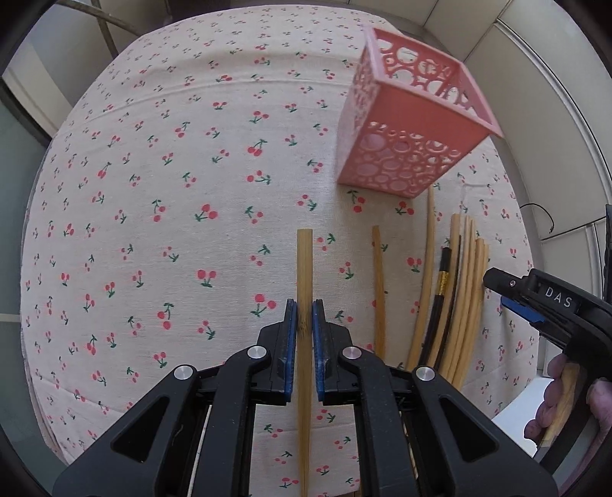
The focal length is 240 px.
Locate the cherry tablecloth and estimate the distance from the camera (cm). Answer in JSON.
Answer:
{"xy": [184, 161], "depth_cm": 16.2}

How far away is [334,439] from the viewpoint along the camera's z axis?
13.3 cm

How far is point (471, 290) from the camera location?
0.559 feet

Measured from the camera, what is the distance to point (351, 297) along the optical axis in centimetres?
15.8

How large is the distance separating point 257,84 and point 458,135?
18.9 centimetres

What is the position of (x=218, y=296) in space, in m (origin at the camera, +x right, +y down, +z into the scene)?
(-0.057, 0.031, 0.146)

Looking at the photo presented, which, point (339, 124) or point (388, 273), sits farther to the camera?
point (339, 124)

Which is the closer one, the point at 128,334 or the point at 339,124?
the point at 128,334

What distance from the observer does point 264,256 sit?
156mm

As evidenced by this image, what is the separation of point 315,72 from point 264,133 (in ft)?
0.35

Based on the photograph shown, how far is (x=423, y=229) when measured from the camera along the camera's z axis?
0.18 meters

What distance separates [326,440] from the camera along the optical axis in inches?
5.20

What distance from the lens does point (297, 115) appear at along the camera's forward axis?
185mm

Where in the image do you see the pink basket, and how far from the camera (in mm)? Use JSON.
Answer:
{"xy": [413, 126], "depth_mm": 100}

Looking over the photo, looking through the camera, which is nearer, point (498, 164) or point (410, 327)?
point (410, 327)

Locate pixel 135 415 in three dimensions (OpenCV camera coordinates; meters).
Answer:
(-0.048, 0.047, 0.041)

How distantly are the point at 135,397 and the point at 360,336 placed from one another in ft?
0.59

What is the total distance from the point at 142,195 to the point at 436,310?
9.86 inches

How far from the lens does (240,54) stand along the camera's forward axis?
0.621 ft
